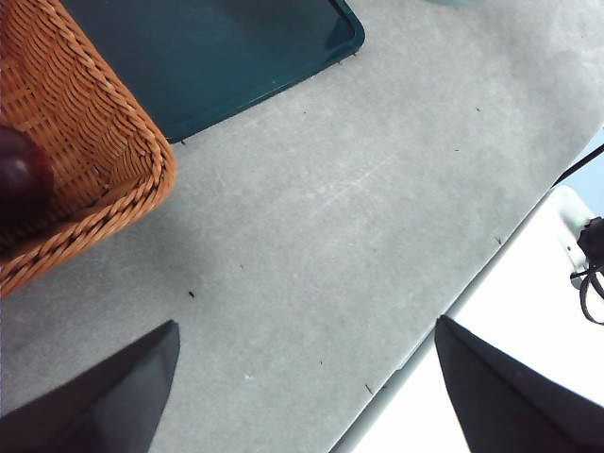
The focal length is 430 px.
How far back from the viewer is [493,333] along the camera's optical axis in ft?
1.351

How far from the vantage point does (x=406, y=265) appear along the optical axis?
395 millimetres

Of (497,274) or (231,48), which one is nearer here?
(231,48)

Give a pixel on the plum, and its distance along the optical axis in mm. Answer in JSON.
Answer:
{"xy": [21, 180], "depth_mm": 242}

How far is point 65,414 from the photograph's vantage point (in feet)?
0.250

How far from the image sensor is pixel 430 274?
404mm

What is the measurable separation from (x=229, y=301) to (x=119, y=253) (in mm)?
85

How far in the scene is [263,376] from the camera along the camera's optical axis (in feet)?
1.031

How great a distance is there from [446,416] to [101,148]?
0.342m

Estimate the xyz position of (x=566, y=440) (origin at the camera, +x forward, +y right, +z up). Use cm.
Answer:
(6.8, 4.1, -3.4)

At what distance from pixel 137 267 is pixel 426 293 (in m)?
0.249

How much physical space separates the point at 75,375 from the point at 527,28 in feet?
2.199

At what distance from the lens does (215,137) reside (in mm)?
357

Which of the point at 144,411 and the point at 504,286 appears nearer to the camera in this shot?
the point at 144,411

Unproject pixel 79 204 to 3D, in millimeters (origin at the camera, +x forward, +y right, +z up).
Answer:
(292, -156, 15)

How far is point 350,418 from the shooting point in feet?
1.086

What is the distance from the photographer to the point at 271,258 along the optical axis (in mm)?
345

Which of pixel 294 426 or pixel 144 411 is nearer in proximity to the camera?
pixel 144 411
